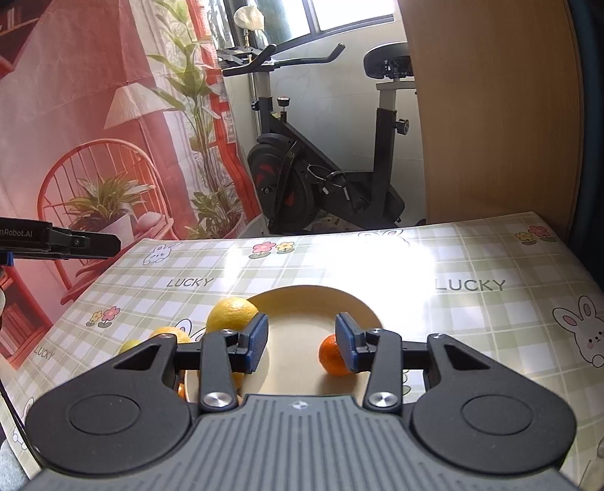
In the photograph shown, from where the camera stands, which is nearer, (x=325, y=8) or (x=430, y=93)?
(x=430, y=93)

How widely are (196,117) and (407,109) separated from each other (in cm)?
86.1

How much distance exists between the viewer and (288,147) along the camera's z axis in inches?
45.11

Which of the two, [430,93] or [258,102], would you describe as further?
[258,102]

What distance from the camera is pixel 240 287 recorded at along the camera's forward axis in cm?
39.5

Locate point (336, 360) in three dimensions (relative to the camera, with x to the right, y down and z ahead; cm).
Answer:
(3.1, 9.3, 22.2)

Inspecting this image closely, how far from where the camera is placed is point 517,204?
39.2 cm

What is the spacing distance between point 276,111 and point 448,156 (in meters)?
0.920

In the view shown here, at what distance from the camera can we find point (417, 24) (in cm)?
33.3

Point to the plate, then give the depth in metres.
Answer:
[298, 302], 0.318 metres

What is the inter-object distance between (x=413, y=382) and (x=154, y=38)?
1.136 meters

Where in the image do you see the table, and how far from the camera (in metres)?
[472,313], 0.252 metres

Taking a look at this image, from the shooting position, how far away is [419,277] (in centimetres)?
32.3

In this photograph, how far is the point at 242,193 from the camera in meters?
1.232

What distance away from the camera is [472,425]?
1.54 inches

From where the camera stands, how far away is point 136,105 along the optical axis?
683mm

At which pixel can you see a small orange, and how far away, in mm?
(329,357), 224 mm

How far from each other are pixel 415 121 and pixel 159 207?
1.065 m

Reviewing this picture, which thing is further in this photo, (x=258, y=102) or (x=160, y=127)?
(x=258, y=102)

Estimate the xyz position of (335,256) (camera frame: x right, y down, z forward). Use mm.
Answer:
(52, 10, 406)
